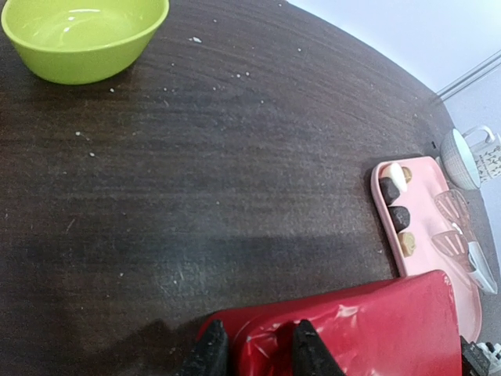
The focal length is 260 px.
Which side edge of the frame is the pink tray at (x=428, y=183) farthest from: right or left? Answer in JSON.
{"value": "left"}

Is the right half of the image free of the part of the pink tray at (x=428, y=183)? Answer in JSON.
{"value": "no"}

